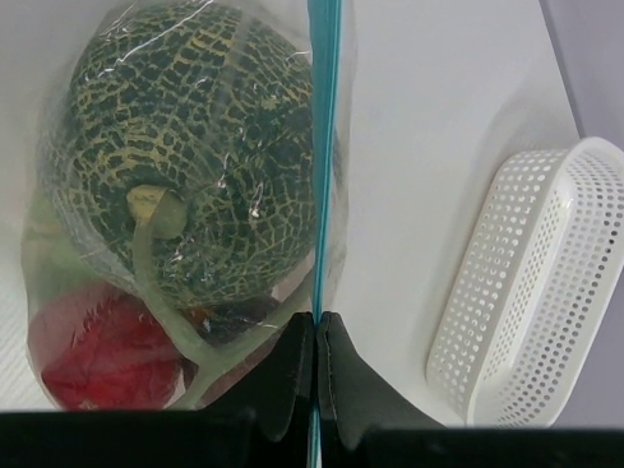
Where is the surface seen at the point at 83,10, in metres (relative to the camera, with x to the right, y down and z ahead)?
(-0.133, -0.130, 0.296)

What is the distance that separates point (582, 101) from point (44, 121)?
616 millimetres

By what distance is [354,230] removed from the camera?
1.515ft

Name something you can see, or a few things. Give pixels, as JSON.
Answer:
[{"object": "grey-green melon", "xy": [185, 147]}]

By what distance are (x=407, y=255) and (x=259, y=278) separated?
30.8cm

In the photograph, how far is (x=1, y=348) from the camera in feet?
1.023

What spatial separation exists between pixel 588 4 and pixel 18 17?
541 millimetres

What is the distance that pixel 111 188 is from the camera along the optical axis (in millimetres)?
218

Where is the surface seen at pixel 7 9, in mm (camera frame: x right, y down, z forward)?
(-165, -121, 275)

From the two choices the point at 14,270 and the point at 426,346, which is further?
the point at 426,346

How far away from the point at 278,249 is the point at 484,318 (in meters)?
0.346

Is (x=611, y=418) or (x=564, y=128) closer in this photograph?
(x=564, y=128)

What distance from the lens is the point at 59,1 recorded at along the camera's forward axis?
0.943 feet

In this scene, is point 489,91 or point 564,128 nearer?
point 489,91

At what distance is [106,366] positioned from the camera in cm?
20.1

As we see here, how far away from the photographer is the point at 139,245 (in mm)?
215

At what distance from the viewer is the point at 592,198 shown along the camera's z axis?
64.6cm

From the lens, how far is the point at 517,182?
524mm
